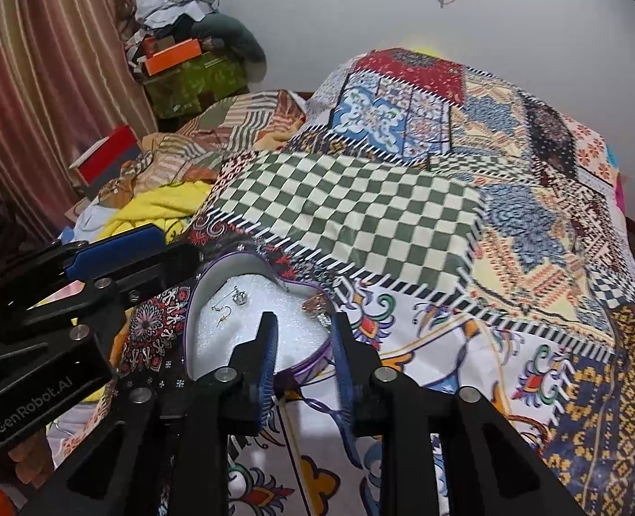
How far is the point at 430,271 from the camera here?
188 mm

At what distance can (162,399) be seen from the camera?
0.215 ft

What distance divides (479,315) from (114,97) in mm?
1818

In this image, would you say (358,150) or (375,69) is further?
(375,69)

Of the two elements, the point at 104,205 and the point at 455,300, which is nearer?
the point at 455,300

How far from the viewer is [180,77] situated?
3.391 ft

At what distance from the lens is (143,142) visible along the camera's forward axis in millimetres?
736

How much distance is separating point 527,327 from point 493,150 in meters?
0.363

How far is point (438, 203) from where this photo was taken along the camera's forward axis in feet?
0.696

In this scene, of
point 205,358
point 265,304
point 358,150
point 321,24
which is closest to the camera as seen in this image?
point 205,358

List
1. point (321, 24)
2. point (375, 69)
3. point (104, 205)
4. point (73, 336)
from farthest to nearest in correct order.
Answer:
point (321, 24)
point (104, 205)
point (375, 69)
point (73, 336)

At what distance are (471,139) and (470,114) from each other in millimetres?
97

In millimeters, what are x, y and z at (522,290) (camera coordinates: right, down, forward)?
(160, 26, 173)

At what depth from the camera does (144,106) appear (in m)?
1.216

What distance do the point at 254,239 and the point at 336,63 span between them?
136.9 centimetres

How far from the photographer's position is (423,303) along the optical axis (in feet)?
0.602

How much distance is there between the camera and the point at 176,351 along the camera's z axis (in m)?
0.183

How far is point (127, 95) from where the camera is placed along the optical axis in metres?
1.117

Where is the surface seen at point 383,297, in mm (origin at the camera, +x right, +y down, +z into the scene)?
(49, 29, 202)

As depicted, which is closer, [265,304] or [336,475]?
[336,475]

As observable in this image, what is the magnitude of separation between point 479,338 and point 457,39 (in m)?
1.321

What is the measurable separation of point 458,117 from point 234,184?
444 millimetres

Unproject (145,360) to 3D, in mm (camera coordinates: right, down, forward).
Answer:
(-139, 85, 184)
